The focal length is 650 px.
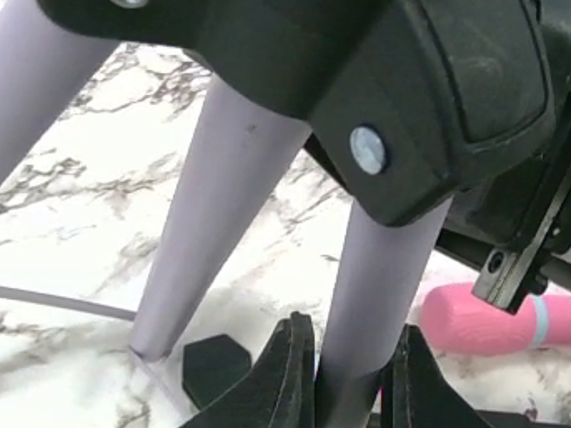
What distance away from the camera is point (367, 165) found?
90mm

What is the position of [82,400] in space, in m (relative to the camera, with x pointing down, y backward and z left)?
(0.090, -0.327, 0.097)

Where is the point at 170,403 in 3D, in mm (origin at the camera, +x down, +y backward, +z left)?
(96, -336, 57)

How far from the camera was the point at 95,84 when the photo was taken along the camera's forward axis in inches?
15.33

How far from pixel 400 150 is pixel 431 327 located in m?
0.30

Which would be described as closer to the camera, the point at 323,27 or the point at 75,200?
the point at 323,27

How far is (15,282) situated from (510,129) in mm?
306

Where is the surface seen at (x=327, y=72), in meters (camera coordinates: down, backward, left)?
(-0.019, -0.089, -0.006)

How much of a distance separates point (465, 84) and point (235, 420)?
5.3cm

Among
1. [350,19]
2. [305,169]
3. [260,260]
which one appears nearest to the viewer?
[350,19]

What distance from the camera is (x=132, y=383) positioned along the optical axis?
1.100 feet

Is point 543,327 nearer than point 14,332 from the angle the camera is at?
No

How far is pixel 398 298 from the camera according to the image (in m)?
0.11

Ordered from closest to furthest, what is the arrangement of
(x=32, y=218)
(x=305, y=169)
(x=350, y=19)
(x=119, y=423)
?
(x=350, y=19), (x=119, y=423), (x=32, y=218), (x=305, y=169)

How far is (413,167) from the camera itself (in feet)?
0.28

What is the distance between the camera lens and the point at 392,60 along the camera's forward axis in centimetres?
8.2

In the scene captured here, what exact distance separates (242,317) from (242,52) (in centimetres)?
28.1

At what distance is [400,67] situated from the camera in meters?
0.08

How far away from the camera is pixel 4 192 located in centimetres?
35.4

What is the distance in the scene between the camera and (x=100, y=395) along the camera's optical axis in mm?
329

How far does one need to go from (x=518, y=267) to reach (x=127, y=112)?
282 mm

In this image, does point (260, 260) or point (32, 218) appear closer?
point (32, 218)

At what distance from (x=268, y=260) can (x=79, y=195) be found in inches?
4.16
